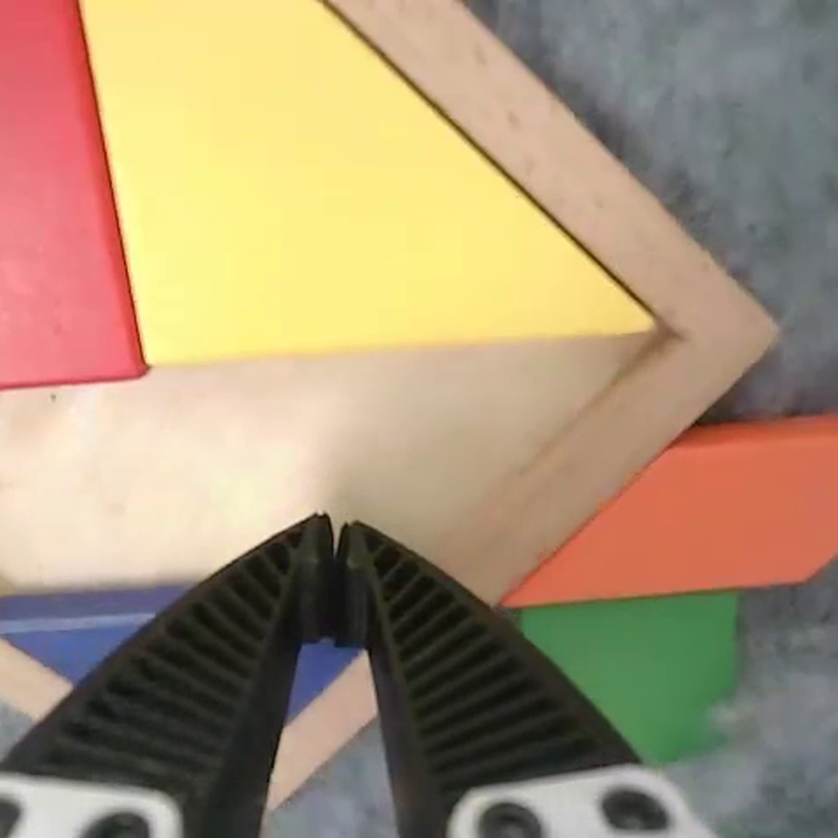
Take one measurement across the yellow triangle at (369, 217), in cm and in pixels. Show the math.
True size ≈ 3.9 cm
Opposite edges: (357, 36), (378, 346)
Size in pixels = √((378 − 357)² + (346 − 36)²) = 311 px
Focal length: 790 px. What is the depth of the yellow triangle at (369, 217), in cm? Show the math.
Depth = focal length × true size / size in pixels = 790 × 3.9 / 311 = 9.9 cm
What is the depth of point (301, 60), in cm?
9.8
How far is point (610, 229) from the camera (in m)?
0.10
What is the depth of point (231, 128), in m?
0.10
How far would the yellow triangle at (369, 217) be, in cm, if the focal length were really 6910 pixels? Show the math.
Depth = focal length × true size / size in pixels = 6910 × 3.9 / 311 = 86.7 cm
